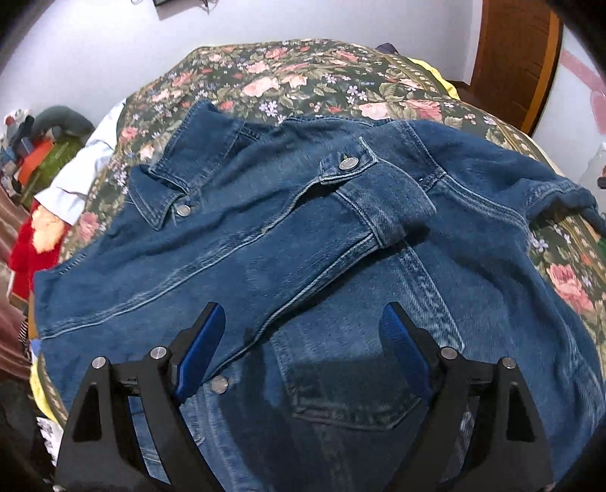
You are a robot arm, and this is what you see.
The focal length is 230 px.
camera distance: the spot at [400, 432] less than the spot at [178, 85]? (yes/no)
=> yes
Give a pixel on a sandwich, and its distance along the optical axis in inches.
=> I don't see a sandwich.
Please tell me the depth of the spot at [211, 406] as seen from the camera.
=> The depth is 5.9 inches.
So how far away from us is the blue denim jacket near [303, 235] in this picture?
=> 6.8 inches.
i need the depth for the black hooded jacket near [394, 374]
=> No black hooded jacket in view, so I can't say.
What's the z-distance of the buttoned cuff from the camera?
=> Roughly 6.8 inches.
